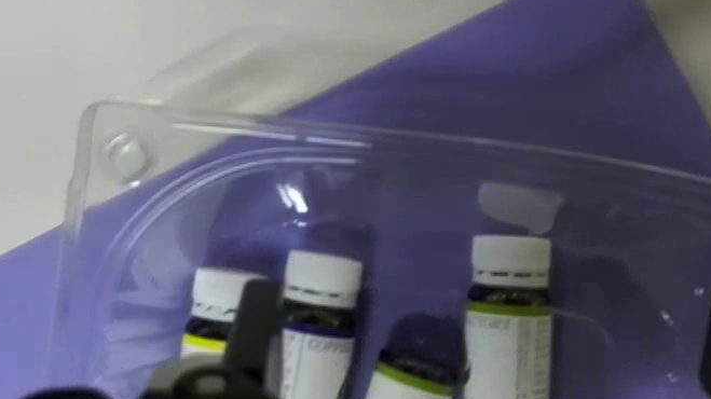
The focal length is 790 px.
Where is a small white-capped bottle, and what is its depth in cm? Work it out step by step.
Pixel: (507, 389)
Edge pixels: (466, 359), (551, 362)
Size in pixels = √((551 − 466)² + (362 − 359)²) = 85 px
Real size ≈ 2.4 cm
Depth = focal length × real size ÷ size in pixels = 790 × 2.4 ÷ 85 = 22.3 cm
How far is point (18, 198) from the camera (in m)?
0.25
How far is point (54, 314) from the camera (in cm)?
24.7
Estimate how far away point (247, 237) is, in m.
0.24
